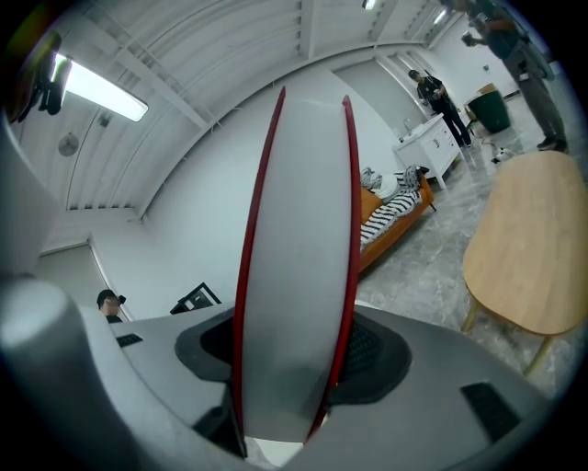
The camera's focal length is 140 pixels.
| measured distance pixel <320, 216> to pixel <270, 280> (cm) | 3.6 |
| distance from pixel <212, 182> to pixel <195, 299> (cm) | 154.2 |
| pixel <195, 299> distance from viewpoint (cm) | 133.0 |
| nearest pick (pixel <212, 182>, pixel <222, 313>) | pixel <222, 313> |
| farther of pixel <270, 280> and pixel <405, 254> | pixel <405, 254> |
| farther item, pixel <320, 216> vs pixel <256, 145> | pixel <256, 145> |
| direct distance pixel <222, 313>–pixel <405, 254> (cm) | 151.5 |
